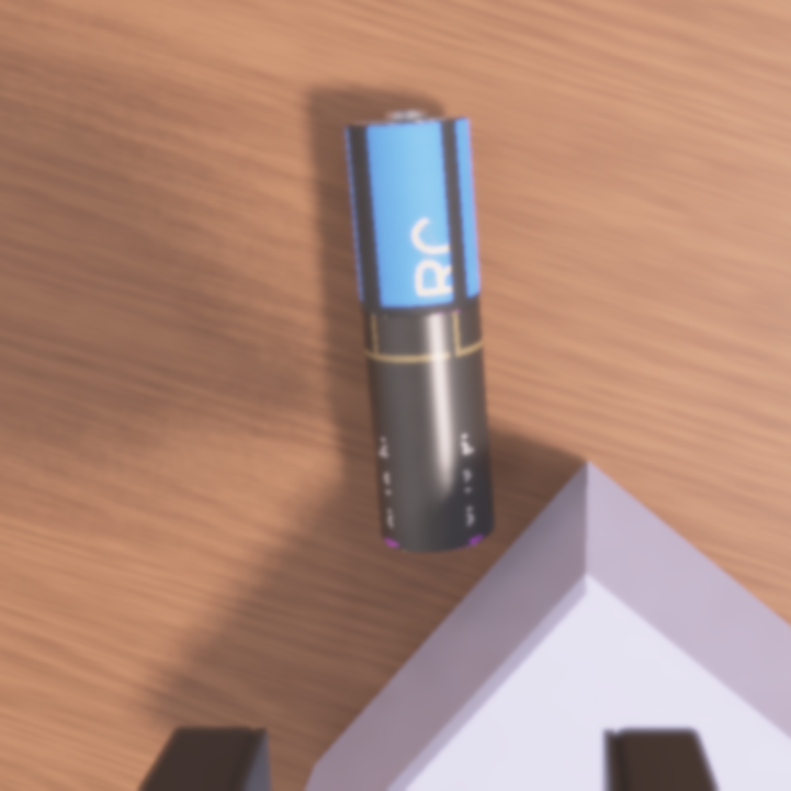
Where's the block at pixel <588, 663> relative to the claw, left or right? That's right.
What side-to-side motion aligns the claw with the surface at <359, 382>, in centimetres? 1.9 centimetres left.
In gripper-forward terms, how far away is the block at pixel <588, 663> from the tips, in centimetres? Estimated 2.9 centimetres.
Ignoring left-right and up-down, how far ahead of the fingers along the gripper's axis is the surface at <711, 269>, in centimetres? Roughly 7.5 centimetres ahead of the tips.
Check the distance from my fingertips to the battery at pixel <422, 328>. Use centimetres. approx 6.6 centimetres
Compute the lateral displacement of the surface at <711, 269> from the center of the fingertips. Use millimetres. Looks like 38 millimetres right.
